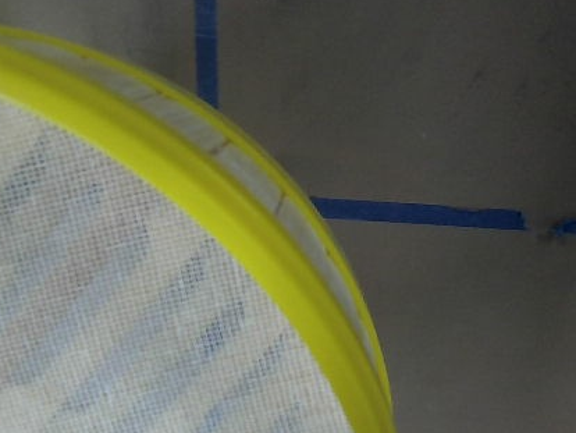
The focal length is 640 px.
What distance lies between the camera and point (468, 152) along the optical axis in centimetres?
29.7

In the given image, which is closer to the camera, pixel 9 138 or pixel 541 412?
pixel 9 138

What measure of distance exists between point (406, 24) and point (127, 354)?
0.620 feet

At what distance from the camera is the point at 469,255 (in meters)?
0.309

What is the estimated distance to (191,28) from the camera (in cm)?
30.2

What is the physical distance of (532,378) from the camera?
32.1 cm

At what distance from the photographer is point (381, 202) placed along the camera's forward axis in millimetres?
309

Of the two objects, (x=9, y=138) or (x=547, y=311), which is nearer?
(x=9, y=138)

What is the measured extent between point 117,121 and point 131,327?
0.266 feet

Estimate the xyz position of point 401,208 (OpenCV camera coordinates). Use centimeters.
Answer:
(5.5, -0.4, 30.8)

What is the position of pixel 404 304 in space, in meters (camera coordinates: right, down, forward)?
(0.059, 0.044, 0.321)

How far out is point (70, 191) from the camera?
16.7 centimetres

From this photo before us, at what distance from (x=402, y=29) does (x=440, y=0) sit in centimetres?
2.0

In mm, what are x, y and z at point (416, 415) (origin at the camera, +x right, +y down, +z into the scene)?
(69, 107, 336)

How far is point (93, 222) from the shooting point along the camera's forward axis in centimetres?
17.0

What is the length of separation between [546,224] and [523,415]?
0.345 feet

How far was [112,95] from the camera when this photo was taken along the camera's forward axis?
121mm

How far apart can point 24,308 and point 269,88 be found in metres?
0.160

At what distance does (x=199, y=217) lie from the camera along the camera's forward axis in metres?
0.117

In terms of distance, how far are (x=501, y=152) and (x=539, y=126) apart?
0.020m

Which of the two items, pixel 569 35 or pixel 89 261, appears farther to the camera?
pixel 569 35

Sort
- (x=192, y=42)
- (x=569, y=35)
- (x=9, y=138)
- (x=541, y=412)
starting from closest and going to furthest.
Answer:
(x=9, y=138) < (x=569, y=35) < (x=192, y=42) < (x=541, y=412)

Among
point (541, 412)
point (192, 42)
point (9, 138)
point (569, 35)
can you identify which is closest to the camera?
point (9, 138)
